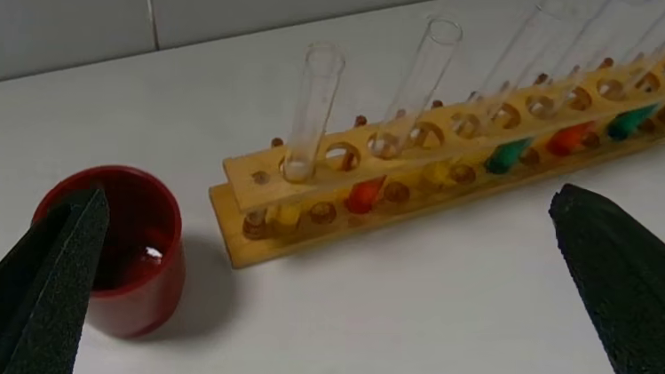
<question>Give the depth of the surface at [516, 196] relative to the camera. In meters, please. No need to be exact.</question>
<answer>Looks like 0.47 m.</answer>
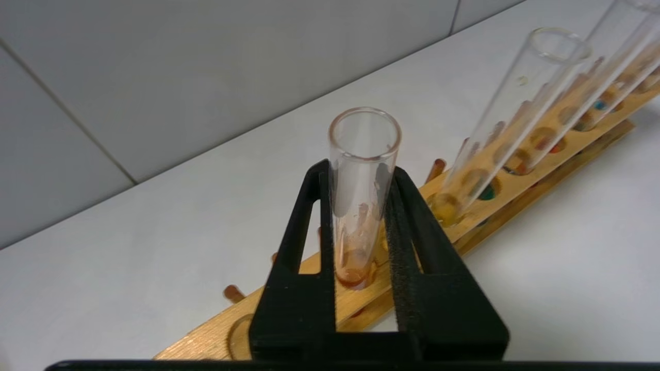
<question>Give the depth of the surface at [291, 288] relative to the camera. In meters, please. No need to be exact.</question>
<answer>Looks like 0.08 m.</answer>
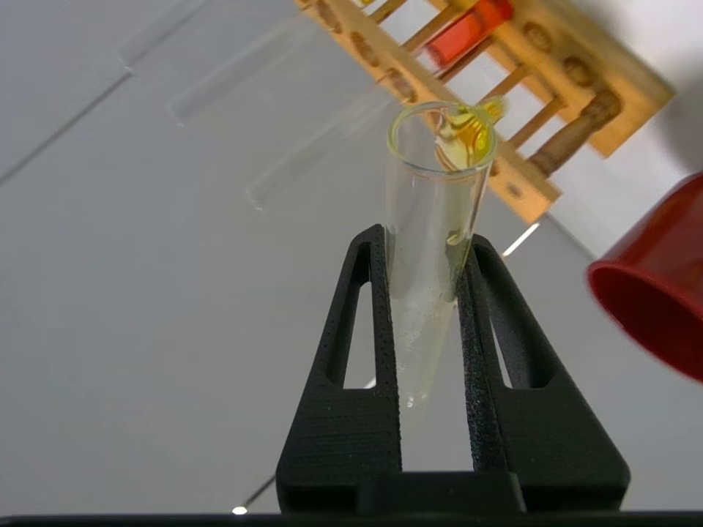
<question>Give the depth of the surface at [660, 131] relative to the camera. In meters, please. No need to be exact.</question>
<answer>Looks like 0.25 m.</answer>
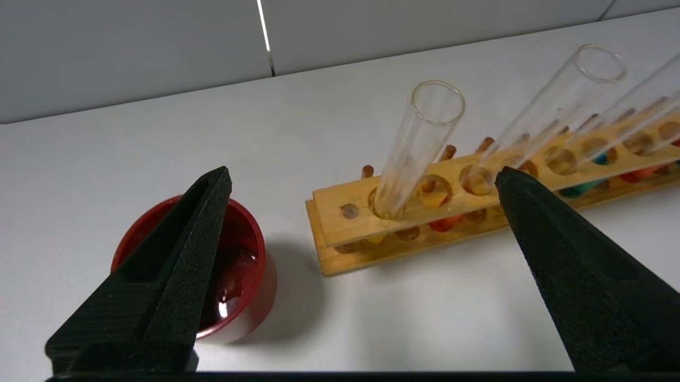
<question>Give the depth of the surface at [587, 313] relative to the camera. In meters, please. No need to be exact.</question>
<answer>Looks like 0.08 m.</answer>
